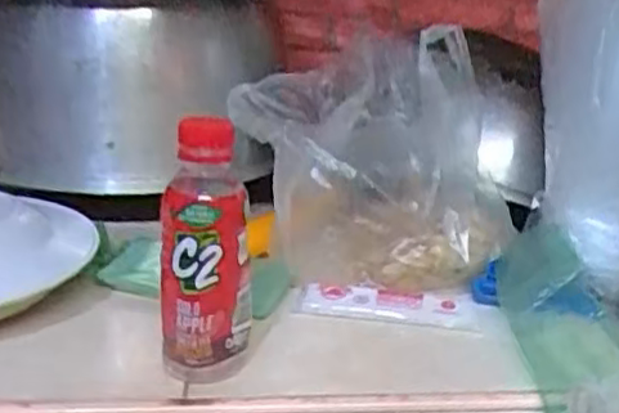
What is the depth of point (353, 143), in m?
0.567
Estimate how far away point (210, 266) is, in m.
0.442
